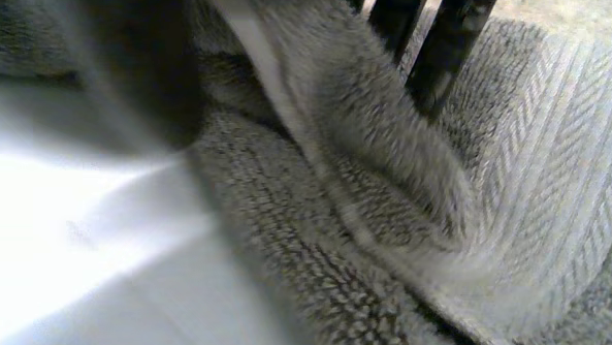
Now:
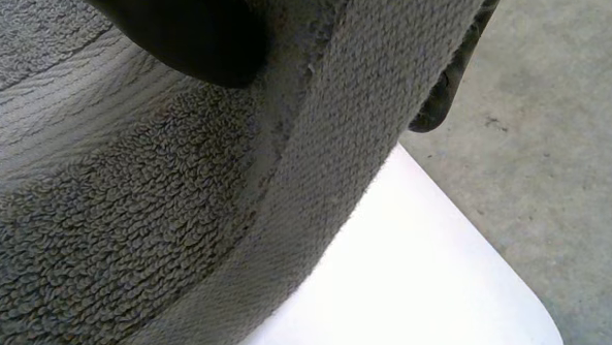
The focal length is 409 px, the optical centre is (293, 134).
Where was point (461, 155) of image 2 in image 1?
out of view
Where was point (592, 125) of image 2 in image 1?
out of view
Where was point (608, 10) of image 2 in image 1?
out of view
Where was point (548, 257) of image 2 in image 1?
out of view
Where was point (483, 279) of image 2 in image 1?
out of view
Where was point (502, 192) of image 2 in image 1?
out of view
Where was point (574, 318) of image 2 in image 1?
out of view
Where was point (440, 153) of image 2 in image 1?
out of view
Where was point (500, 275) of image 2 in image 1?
out of view
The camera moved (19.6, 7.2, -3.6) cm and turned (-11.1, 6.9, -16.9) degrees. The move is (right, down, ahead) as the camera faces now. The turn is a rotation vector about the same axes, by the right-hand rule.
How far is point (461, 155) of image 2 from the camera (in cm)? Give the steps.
Match in image 1: out of view, so can't triangulate
Depth ≈ 52.3 cm
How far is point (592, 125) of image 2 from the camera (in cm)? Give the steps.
Match in image 1: out of view, so can't triangulate
Depth ≈ 45.2 cm
